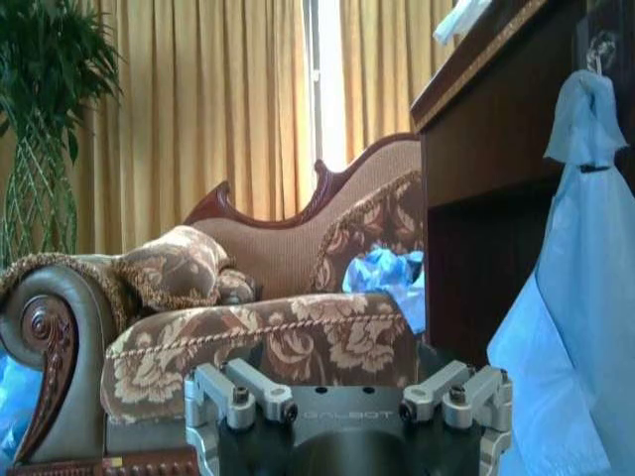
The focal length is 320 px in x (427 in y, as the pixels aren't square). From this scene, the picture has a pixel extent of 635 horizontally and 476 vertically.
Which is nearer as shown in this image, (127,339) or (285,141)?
(127,339)

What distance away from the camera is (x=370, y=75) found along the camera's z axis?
2.59 m

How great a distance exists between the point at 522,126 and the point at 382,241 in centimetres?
124.2

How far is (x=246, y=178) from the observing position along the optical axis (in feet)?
8.49

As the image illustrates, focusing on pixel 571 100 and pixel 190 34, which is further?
pixel 190 34

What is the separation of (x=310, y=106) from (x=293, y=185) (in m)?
0.51

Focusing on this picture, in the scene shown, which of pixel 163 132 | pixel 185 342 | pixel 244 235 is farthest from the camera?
pixel 163 132

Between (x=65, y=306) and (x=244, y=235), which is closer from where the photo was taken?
(x=65, y=306)

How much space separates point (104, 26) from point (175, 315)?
2.47 meters

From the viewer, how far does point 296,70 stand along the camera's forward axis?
255.3 centimetres

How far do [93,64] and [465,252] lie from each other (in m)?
2.44

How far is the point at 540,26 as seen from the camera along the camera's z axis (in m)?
0.35

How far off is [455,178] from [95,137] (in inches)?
113.75

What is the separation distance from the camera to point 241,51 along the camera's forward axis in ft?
8.39

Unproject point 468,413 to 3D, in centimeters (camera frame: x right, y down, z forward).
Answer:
(5.6, 4.8, 12.2)

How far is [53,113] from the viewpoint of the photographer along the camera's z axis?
1.80 meters

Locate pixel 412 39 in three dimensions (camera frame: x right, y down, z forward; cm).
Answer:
(74.4, -124.7, 261.2)

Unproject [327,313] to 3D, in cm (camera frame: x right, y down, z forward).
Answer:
(2.2, 15.8, 97.2)

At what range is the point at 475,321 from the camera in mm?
524

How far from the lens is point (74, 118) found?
6.485 feet

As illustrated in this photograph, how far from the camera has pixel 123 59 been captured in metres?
2.55

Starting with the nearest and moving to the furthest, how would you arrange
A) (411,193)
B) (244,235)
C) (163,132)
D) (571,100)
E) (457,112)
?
(571,100), (457,112), (411,193), (244,235), (163,132)

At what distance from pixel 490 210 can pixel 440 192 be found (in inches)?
4.52
